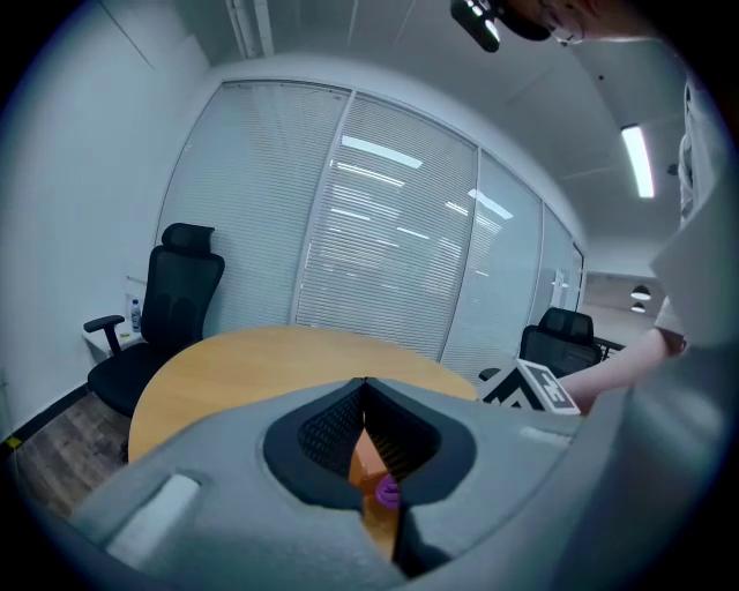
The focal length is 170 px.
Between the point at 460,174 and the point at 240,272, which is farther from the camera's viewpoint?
the point at 460,174

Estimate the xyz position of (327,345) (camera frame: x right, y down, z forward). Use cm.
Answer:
(-17.5, 23.0, 72.4)

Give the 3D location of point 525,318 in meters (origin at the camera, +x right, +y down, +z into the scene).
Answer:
(1.670, 0.270, 1.465)

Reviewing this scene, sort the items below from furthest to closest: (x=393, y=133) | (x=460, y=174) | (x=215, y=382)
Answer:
1. (x=460, y=174)
2. (x=393, y=133)
3. (x=215, y=382)

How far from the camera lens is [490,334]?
1.353m

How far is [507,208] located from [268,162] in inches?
76.07

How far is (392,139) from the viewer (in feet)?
3.206

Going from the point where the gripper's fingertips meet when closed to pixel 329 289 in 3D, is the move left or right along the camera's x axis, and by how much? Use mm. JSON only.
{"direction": "left", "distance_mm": 238}

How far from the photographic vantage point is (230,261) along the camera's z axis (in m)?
0.892

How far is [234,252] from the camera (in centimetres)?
89.0

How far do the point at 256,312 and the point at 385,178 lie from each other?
3.856ft

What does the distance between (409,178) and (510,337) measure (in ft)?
5.685

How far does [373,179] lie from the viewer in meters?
0.996

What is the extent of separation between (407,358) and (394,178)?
42.80 inches

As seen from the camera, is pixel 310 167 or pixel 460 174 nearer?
pixel 310 167

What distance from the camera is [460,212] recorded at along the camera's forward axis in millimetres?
1151

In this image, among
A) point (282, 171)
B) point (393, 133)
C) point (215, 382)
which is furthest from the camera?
point (393, 133)

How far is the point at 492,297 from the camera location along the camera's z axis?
4.284 ft

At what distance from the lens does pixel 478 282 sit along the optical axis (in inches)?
49.24

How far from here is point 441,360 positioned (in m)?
1.263

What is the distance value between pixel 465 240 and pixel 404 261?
541mm

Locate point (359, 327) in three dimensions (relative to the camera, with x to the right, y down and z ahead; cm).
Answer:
(-5.3, 22.2, 109.9)

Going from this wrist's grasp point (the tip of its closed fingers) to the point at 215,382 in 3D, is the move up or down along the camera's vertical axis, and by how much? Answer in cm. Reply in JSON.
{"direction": "down", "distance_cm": 16.4}

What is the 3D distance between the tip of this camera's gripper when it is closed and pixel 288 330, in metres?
0.787

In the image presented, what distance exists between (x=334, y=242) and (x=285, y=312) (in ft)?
1.687

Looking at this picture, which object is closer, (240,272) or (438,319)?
(240,272)

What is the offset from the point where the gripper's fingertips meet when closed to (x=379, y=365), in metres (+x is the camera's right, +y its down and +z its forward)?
(0.036, 0.230, 0.537)
